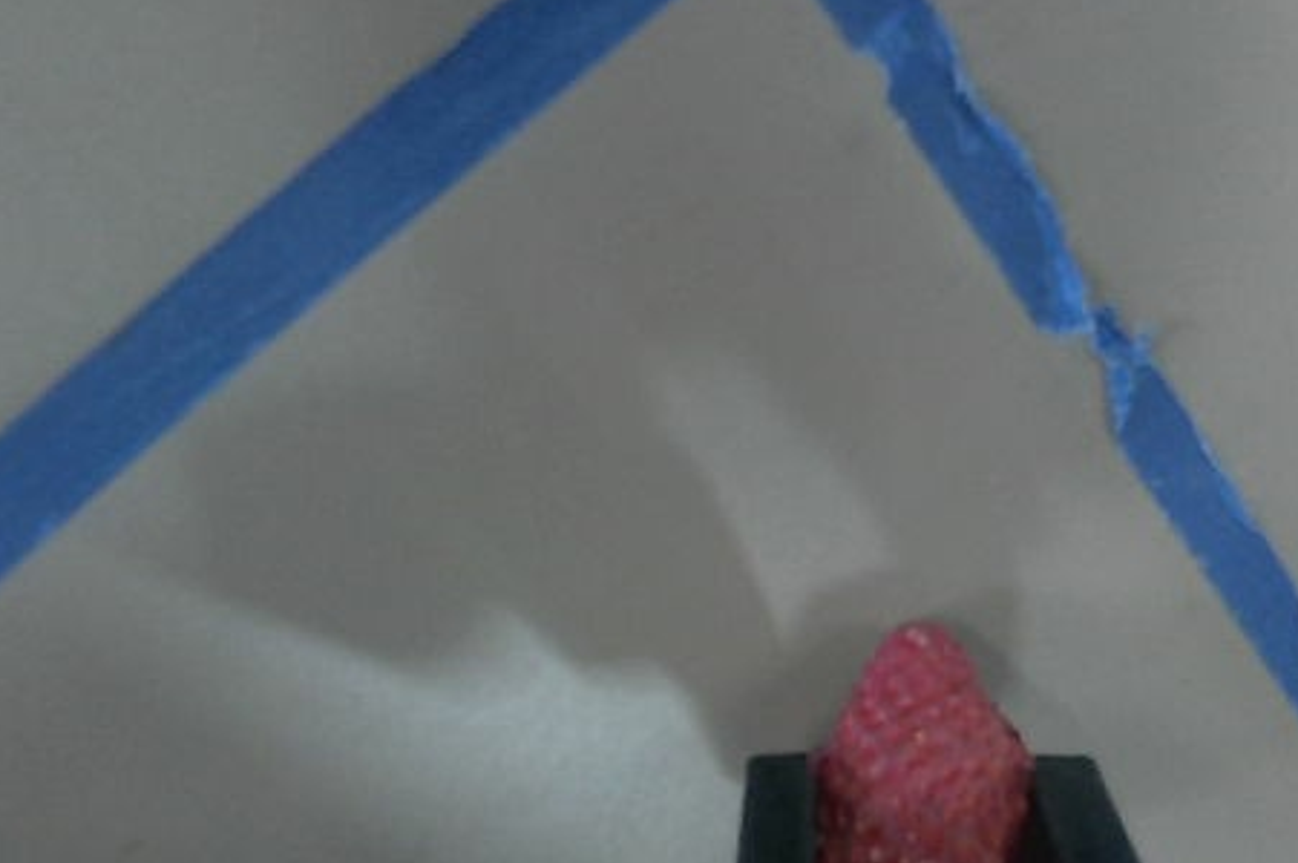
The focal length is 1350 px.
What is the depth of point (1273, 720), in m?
0.192
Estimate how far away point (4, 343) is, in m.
0.122
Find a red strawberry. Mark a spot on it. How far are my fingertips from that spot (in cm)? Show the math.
Where the fingertips would meet: pixel (924, 840), depth ≈ 15.9 cm
Red strawberry: pixel (925, 769), depth ≈ 14.5 cm
Ahead = object depth − fingertip depth = 14.5 − 15.9 = -1.4 cm
Right of the fingertips ≈ -0.1 cm
Down from the fingertips ≈ -1.1 cm
Distance = √(ahead² + right² + down²) = √((-1.4)² + (-0.1)² + (-1.1)²) = 1.8 cm
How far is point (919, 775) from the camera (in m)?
0.145
